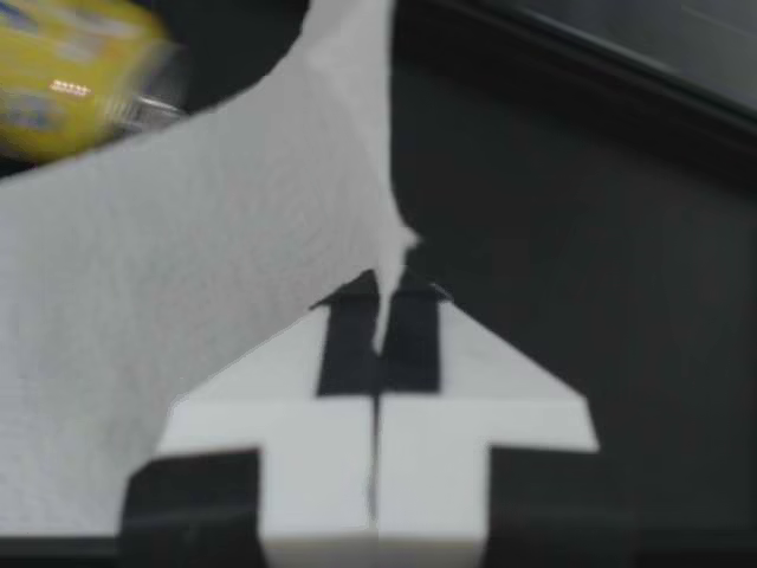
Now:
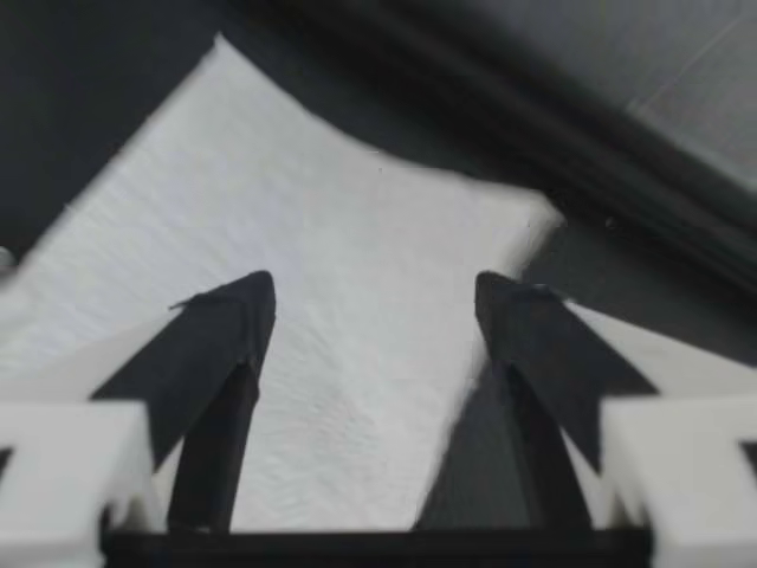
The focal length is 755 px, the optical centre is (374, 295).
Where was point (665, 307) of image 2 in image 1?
[596, 131]
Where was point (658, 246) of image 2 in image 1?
[579, 100]
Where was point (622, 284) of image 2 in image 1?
[564, 121]
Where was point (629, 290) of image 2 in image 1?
[570, 124]
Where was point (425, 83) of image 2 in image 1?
[402, 22]
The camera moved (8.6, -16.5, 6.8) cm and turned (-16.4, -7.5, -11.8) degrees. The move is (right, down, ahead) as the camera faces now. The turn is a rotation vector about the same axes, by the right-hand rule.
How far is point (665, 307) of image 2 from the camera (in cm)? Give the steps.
Match in image 1: (596, 131)
Lens distortion: small
Without the rotation = (596, 131) rotated by (16.4, 7.5, 11.8) degrees = (798, -62)
Parallax in y = -62 - 307 = -369 px
Pixels from centre = -62 - 295 = -357 px
Depth = (focal length * move down - pixels from centre * move ahead) / parallax = (755 * (-16.5) - (-357) * 6.8) / (-369) = (-12457.5 - (-2427.6)) / (-369) = -10029.9 / (-369) = 27.2 cm
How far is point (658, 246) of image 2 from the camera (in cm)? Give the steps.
Match in image 1: (579, 100)
Lens distortion: small
Without the rotation = (579, 100) rotated by (16.4, 7.5, 11.8) degrees = (790, -104)
Parallax in y = -104 - 246 = -350 px
Pixels from centre = -104 - 295 = -399 px
Depth = (focal length * move down - pixels from centre * move ahead) / parallax = (755 * (-16.5) - (-399) * 6.8) / (-350) = (-12457.5 - (-2713.2)) / (-350) = -9744.3 / (-350) = 27.8 cm
